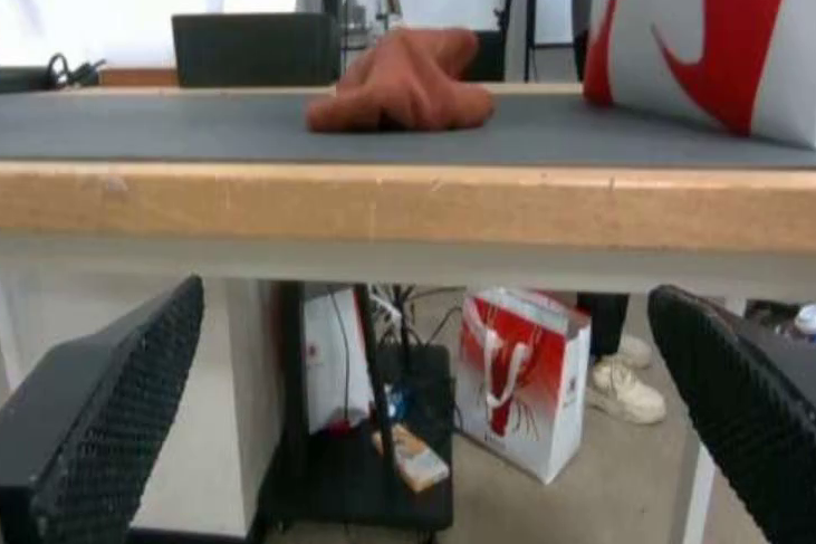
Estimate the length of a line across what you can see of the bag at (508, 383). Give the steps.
Actual span ~ 32.0 cm
Opposite edges: (456, 379), (583, 391)
Apparent span = sqrt((583 - 456)**2 + (391 - 379)**2) = 128 px
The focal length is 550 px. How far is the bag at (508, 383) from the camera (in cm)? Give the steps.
Distance from the camera = focal length * actual span / apparent span = 550 * 32.0 / 128 = 137.5 cm
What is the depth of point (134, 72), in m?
0.88
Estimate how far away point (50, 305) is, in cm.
103.5
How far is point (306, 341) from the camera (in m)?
1.21
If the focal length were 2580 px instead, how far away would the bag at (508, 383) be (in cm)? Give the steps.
Distance from the camera = focal length * actual span / apparent span = 2580 * 32.0 / 128 = 645.0 cm
